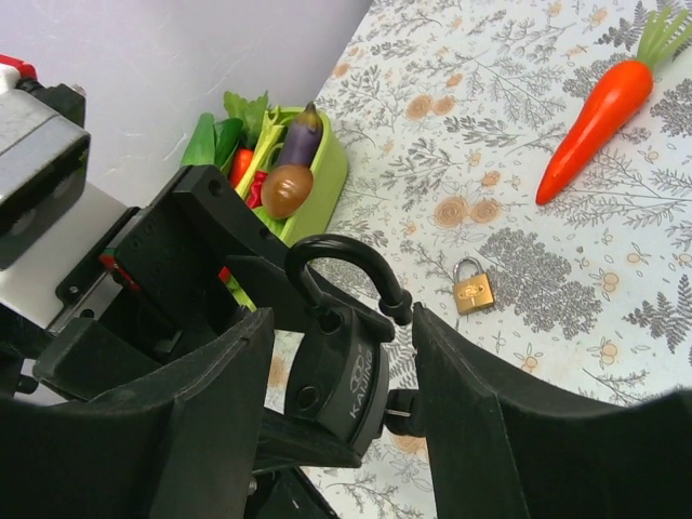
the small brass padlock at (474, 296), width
Around 3.6 centimeters.
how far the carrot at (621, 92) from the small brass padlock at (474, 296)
Around 22.1 centimeters.
